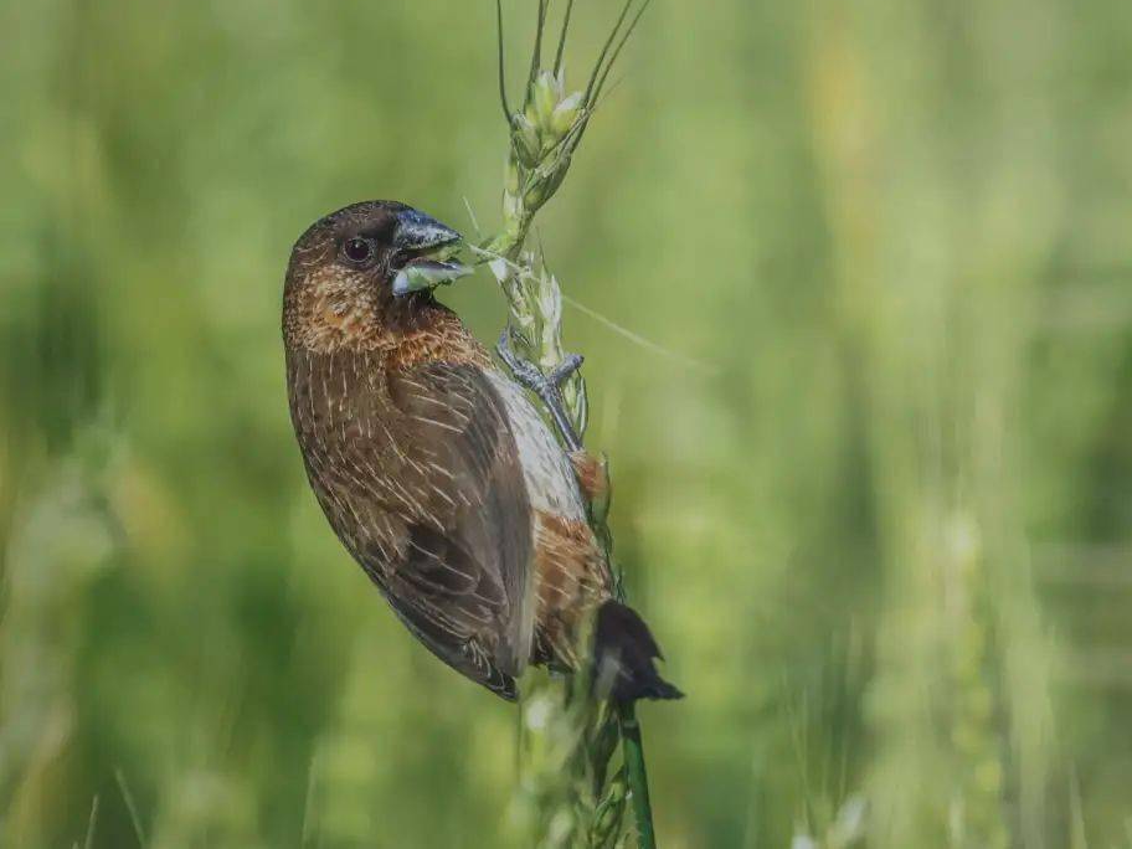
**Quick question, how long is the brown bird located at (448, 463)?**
Approx. 4.3 inches.

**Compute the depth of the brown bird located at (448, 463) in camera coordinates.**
Approx. 19.4 inches.

